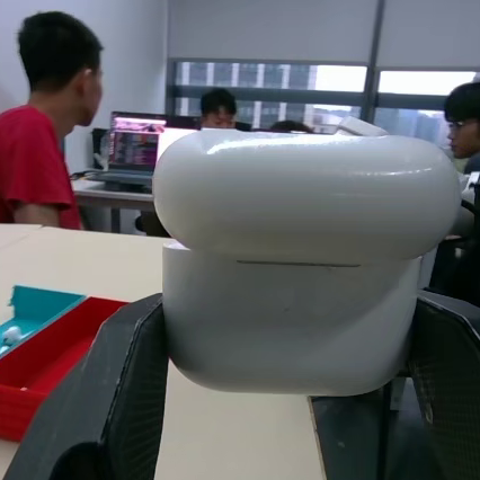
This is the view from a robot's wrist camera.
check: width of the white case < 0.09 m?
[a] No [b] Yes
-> b
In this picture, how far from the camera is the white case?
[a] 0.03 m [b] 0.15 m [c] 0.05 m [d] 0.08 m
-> d
